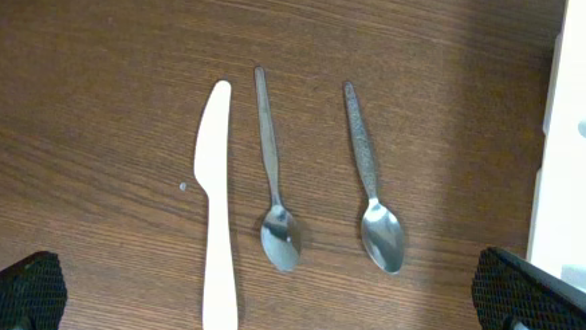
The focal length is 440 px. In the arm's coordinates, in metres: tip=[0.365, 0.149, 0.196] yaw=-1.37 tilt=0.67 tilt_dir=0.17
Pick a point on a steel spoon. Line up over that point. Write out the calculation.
Steel spoon: pixel (382, 234)
Going straight down, the gripper lands at: (264, 234)
Offset right in the picture ≈ 0.082 m
Offset up in the picture ≈ 0.000 m
Picture right, in the arm's axes = (cos(yaw), sin(yaw)) = (cos(-1.37), sin(-1.37)) = (0.199, -0.980)
Picture up, in the arm's axes = (-sin(yaw), cos(yaw)) = (0.980, 0.199)
Move = offset right * picture right + offset up * picture up = 0.082 * (0.199, -0.980) + 0.000 * (0.980, 0.199) = (0.016, -0.080) m
Goal = tip + move = (0.365, 0.149) + (0.016, -0.080) = (0.381, 0.069) m
Distance to move = sqrt(0.016^2 + (-0.080)^2) = 0.082 m
Lined up to begin with (within 0.02 m)? 0.082 >= 0.02, so no
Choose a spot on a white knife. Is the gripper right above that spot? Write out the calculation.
White knife: pixel (209, 157)
Going straight down, the gripper lands at: (264, 234)
Offset right in the picture ≈ -0.038 m
Offset up in the picture ≈ 0.052 m
Picture right, in the arm's axes = (cos(yaw), sin(yaw)) = (cos(-1.37), sin(-1.37)) = (0.199, -0.980)
Picture up, in the arm's axes = (-sin(yaw), cos(yaw)) = (0.980, 0.199)
Move = offset right * picture right + offset up * picture up = -0.038 * (0.199, -0.980) + 0.052 * (0.980, 0.199) = (0.043, 0.048) m
Goal = tip + move = (0.365, 0.149) + (0.043, 0.048) = (0.408, 0.197) m
Distance to move = sqrt(0.043^2 + 0.048^2) = 0.064 m
Lined up (within 0.02 m)? 0.064 >= 0.02, so no
